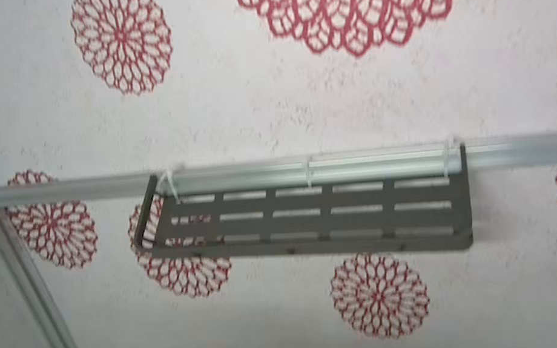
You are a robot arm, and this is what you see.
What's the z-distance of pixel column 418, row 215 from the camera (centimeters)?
About 51.7 cm from the camera.
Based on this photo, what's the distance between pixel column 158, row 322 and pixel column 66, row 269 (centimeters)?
Roughly 21.7 cm in a straight line.
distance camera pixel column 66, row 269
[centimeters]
93.2 cm from the camera.
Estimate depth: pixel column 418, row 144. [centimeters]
Its depth is about 54.8 cm.
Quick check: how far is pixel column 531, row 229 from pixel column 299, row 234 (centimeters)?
My estimate is 33.4 cm.
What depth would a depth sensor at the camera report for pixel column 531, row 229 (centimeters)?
About 53.9 cm.
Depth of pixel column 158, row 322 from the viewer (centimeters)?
I'd say 90.9 cm.
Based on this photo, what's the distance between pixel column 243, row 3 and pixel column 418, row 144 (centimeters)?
Just about 30.0 cm.
